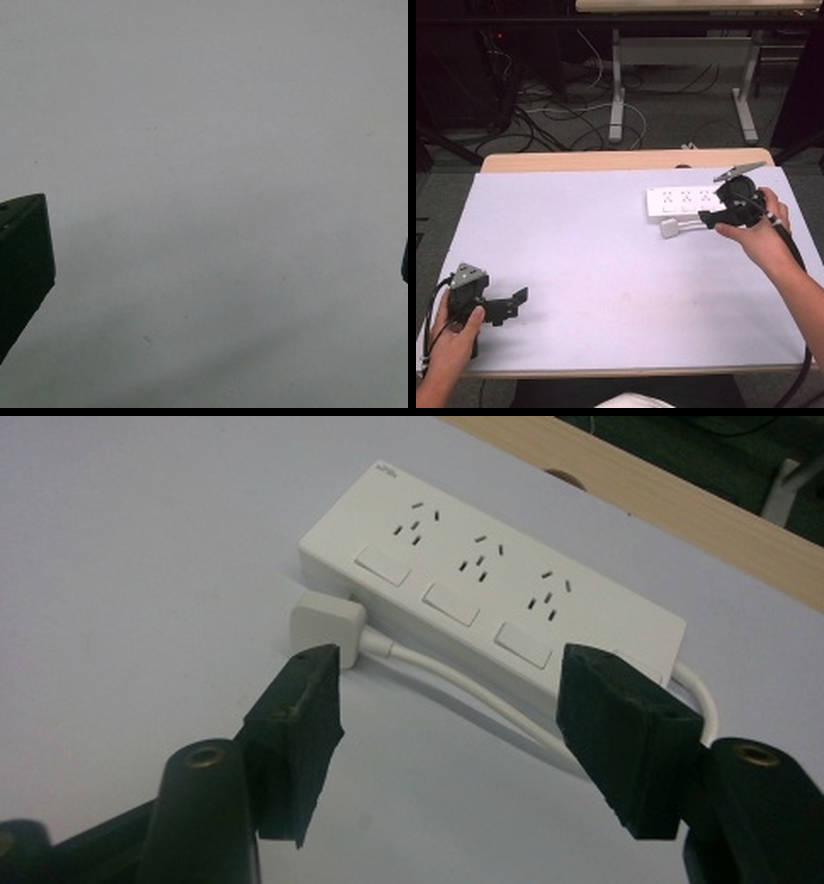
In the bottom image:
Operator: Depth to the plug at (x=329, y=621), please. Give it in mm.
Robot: Roughly 210 mm.
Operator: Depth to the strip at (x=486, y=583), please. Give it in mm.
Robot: Roughly 238 mm.
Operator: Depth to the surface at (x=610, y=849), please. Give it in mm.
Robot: Roughly 207 mm.
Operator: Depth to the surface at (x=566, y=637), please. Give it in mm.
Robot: Roughly 228 mm.
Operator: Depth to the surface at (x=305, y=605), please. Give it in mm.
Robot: Roughly 208 mm.
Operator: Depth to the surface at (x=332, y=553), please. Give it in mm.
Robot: Roughly 237 mm.
